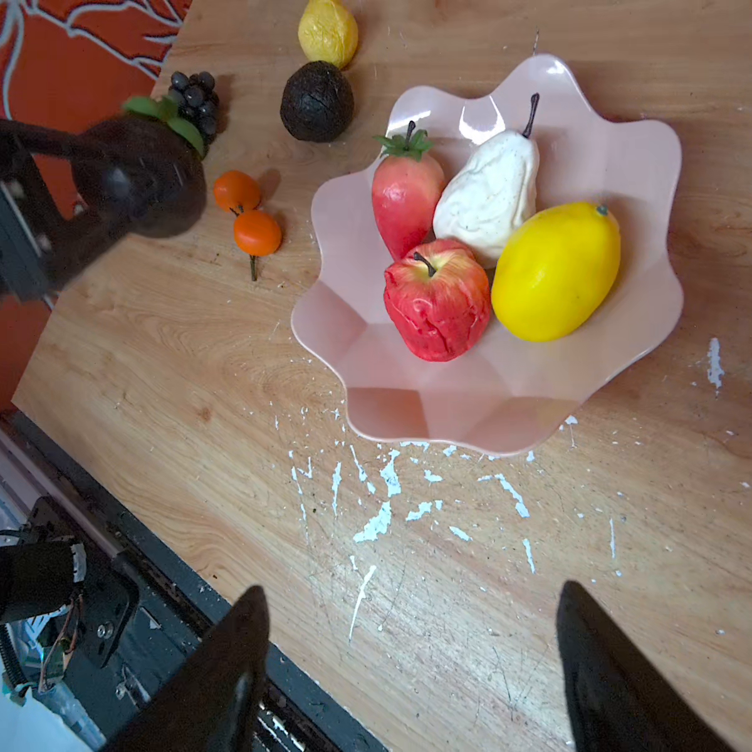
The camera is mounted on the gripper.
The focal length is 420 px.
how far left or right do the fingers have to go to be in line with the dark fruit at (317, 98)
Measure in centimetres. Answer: left by 8.2 centimetres
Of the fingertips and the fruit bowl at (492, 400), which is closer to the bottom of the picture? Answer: the fingertips
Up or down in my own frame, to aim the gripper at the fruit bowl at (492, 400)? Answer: down
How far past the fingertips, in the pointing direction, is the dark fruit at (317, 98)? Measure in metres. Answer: 0.380 metres
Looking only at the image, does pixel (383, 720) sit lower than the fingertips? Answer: yes
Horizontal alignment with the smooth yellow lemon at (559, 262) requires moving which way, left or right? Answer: right
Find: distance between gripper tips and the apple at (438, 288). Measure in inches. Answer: 7.4 inches
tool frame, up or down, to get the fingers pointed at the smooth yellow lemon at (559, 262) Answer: up
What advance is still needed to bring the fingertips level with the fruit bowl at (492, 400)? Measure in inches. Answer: 6.7 inches
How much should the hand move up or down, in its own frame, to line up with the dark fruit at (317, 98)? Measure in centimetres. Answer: up by 11.6 centimetres
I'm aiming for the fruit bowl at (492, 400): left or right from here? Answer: right
